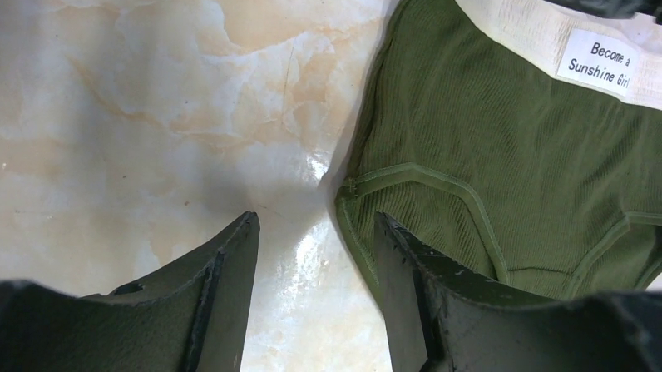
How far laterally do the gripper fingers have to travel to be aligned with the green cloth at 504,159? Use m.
0.111 meters to the right to line up with the green cloth at 504,159.

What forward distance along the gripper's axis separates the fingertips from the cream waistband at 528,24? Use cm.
The cream waistband at 528,24 is 11.5 centimeters ahead.

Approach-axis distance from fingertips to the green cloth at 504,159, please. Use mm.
60 millimeters more.

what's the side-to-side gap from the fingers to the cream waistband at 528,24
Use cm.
Should be 12.2 centimeters to the right.

